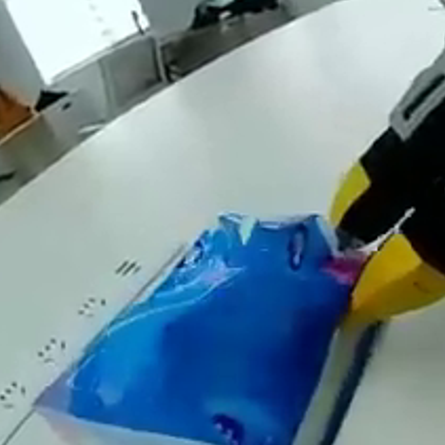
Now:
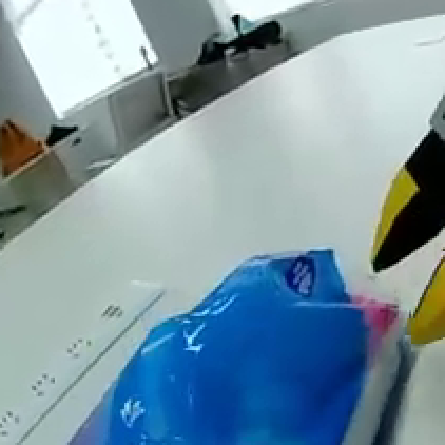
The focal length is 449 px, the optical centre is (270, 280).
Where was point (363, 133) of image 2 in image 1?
[383, 91]
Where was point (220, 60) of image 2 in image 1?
[214, 23]
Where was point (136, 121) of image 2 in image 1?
[126, 85]
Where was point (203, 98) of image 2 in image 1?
[194, 62]
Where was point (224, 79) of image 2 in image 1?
[218, 42]
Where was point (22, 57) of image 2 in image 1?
[10, 23]
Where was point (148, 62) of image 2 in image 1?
[139, 26]
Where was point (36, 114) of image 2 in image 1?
[25, 80]
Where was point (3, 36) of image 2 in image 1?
out of view
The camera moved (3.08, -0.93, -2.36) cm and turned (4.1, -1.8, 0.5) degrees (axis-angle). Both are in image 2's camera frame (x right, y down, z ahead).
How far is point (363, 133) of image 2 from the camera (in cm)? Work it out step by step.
Match in image 1: (383, 91)
Lens distortion: too large to triangulate
Estimated depth ≈ 48.8 cm
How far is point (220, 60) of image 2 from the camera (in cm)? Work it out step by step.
Match in image 1: (214, 23)
Lens distortion: too large to triangulate
Estimated depth ≈ 221.1 cm
